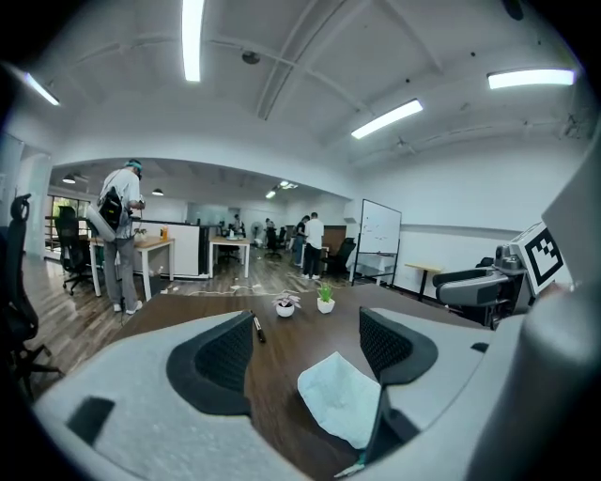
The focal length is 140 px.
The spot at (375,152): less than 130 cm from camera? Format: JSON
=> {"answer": false}
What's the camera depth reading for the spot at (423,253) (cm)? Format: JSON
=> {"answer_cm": 224}
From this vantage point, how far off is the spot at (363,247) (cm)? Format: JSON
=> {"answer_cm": 224}
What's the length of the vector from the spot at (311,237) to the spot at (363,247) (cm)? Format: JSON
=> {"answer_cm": 117}
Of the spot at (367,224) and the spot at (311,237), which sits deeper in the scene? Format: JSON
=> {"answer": "spot at (311,237)"}
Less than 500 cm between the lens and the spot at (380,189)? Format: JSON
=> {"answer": true}
